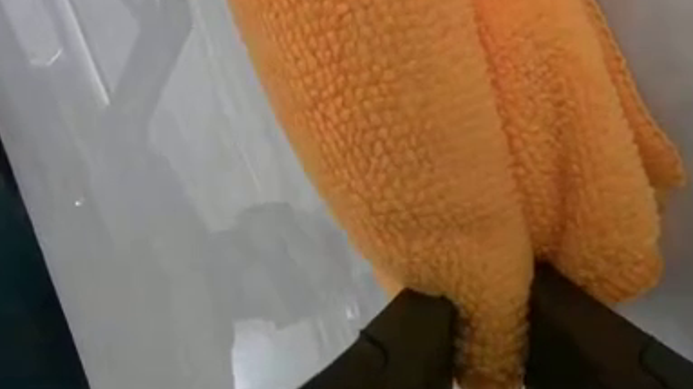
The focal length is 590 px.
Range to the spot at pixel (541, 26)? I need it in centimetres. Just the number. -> 8.7
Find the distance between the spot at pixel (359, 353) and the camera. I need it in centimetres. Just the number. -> 7.0
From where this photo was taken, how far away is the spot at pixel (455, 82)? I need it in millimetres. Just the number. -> 85
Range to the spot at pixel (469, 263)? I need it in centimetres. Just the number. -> 8.8
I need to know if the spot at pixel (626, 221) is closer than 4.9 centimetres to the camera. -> Nope.
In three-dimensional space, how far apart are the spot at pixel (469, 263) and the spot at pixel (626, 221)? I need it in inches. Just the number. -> 1.0
